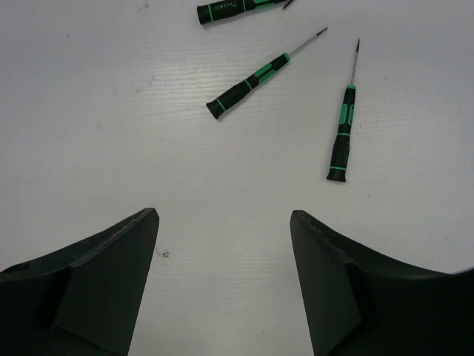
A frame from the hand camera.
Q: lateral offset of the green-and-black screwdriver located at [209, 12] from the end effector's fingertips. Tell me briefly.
Just about 20 mm to the left.
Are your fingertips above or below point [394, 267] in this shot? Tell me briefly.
The fingertips appear above point [394, 267] in the shot.
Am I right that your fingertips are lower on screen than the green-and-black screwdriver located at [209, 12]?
Yes.
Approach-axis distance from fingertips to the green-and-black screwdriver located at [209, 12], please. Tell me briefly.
Approx. 233 mm.
